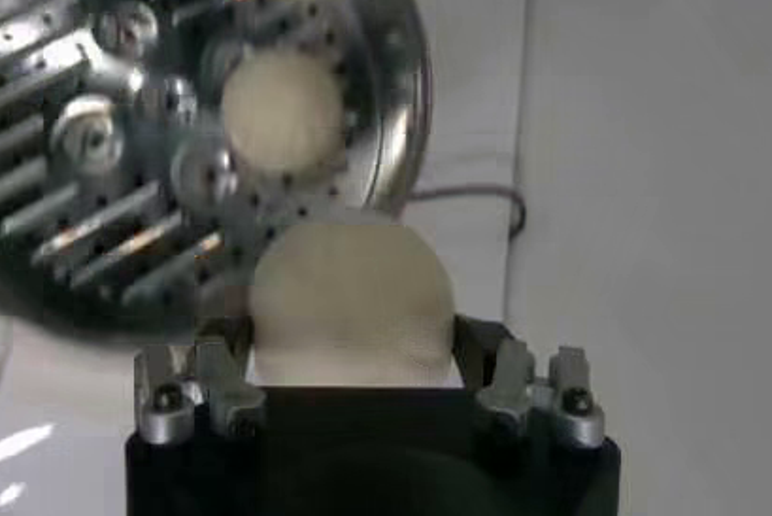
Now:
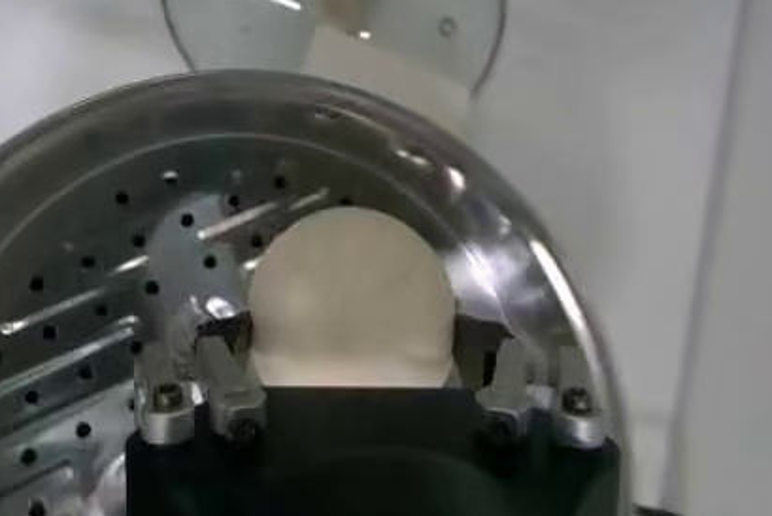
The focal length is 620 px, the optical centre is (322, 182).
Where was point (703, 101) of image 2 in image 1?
out of view
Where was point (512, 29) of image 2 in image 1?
out of view
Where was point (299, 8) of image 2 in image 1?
out of view
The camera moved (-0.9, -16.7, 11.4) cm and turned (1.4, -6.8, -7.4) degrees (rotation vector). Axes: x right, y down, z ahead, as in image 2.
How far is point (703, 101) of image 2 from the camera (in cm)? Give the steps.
Match in image 1: out of view, so can't triangulate
Estimated depth ≈ 53.3 cm
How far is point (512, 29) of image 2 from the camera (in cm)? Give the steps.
Match in image 1: out of view, so can't triangulate
Estimated depth ≈ 51.5 cm
